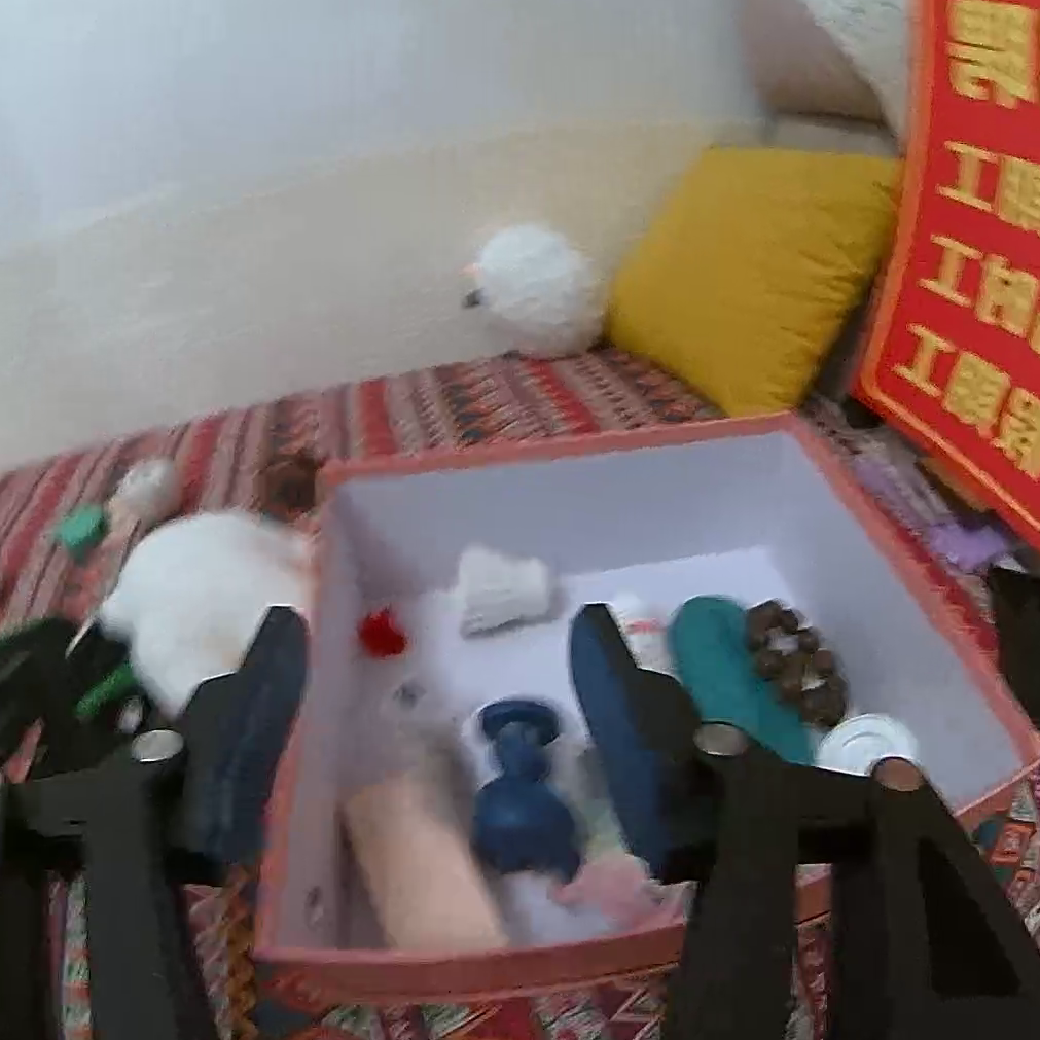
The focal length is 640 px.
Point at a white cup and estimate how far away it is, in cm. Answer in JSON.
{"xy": [502, 592], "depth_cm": 42.6}
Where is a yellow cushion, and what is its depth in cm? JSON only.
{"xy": [752, 267], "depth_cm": 62.4}
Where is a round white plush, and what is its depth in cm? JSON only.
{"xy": [536, 288], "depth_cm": 78.8}
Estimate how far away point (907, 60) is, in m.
0.42
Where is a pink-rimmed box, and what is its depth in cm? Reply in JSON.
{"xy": [879, 562], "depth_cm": 29.4}
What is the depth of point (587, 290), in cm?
80.2
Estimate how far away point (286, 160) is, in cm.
74.4
